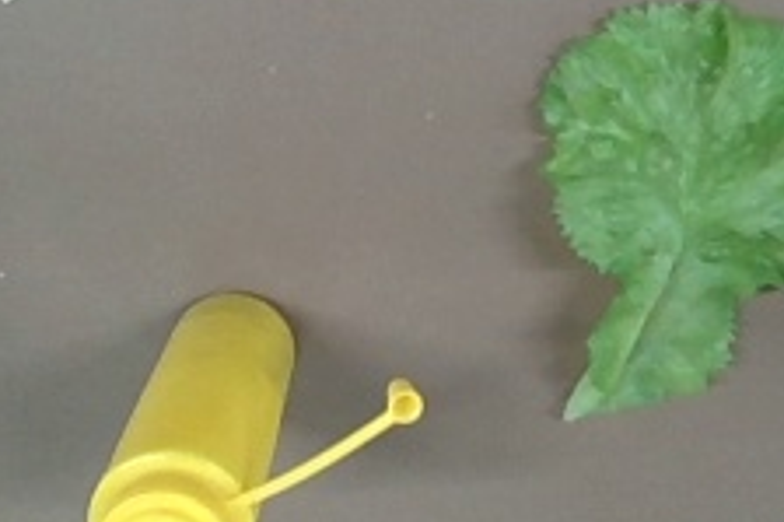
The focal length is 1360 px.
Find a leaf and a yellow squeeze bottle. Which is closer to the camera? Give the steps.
Leaf: at (698, 166), depth ≈ 50.0 cm
Yellow squeeze bottle: at (183, 488), depth ≈ 38.1 cm
Comparison: 38.1 < 50.0
Answer: yellow squeeze bottle
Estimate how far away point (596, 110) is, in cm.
50.1
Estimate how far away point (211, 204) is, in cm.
51.3
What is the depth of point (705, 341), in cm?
50.9
